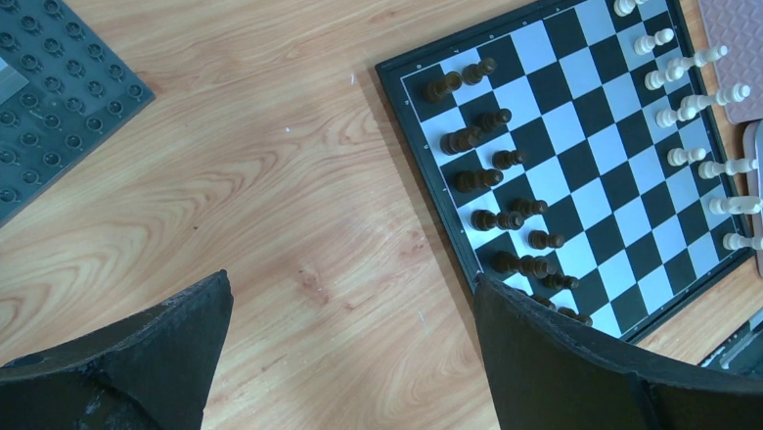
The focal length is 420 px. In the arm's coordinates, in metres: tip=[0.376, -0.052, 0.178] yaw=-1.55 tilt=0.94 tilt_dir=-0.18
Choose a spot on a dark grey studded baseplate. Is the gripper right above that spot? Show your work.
Dark grey studded baseplate: at (7, 151)
Where the gripper would land: (290, 261)
Error right in the picture ≈ -0.171 m
Error up in the picture ≈ 0.066 m
Picture right, in the arm's axes = (cos(yaw), sin(yaw)) = (cos(-1.55), sin(-1.55)) = (0.021, -1.000)
Picture up, in the arm's axes = (-sin(yaw), cos(yaw)) = (1.000, 0.021)
Move = error right * picture right + error up * picture up = -0.171 * (0.021, -1.000) + 0.066 * (1.000, 0.021) = (0.062, 0.172) m
Target = tip + move = (0.376, -0.052) + (0.062, 0.172) = (0.438, 0.120) m
Distance to move = sqrt(0.062^2 + 0.172^2) = 0.183 m
Lined up (within 0.02 m)? 0.183 >= 0.02, so no
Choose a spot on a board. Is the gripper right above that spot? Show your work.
Board: at (646, 258)
Where the gripper would land: (290, 261)
Error right in the picture ≈ 0.327 m
Error up in the picture ≈ 0.003 m
Picture right, in the arm's axes = (cos(yaw), sin(yaw)) = (cos(-1.55), sin(-1.55)) = (0.021, -1.000)
Picture up, in the arm's axes = (-sin(yaw), cos(yaw)) = (1.000, 0.021)
Move = error right * picture right + error up * picture up = 0.327 * (0.021, -1.000) + 0.003 * (1.000, 0.021) = (0.010, -0.327) m
Target = tip + move = (0.376, -0.052) + (0.010, -0.327) = (0.386, -0.379) m
Distance to move = sqrt(0.010^2 + (-0.327)^2) = 0.327 m
Lined up (within 0.02 m)? 0.327 >= 0.02, so no
